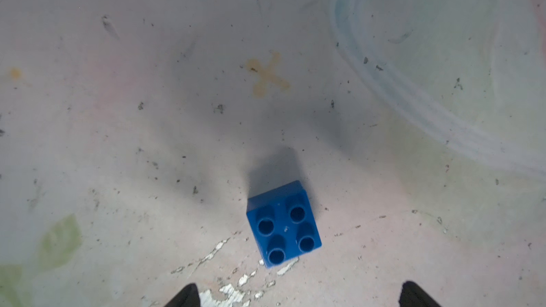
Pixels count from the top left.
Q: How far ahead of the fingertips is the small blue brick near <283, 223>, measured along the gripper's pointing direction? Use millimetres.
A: 29 millimetres
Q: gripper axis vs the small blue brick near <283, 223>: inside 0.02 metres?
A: Yes
